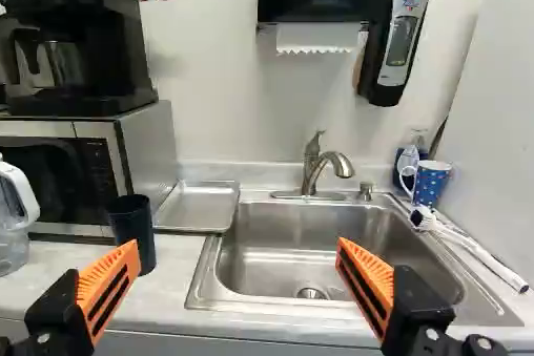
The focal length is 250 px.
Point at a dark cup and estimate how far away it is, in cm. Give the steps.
Position in the image: (135, 232)
Edges: (115, 237), (153, 233)
Span in pixels = sqrt((153 - 115)^2 + (237 - 233)^2) = 38 px
Real span: about 7.6 cm
Distance from the camera = focal length * real span / span in pixels = 250 * 7.6 / 38 = 50.0 cm
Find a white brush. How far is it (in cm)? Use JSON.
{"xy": [478, 251], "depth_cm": 59.7}
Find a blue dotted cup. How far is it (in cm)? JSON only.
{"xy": [431, 182], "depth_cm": 77.1}
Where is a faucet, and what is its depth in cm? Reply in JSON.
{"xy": [319, 162], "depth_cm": 77.5}
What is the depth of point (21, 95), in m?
0.61
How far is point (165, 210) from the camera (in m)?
0.79
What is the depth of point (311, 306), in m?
0.49
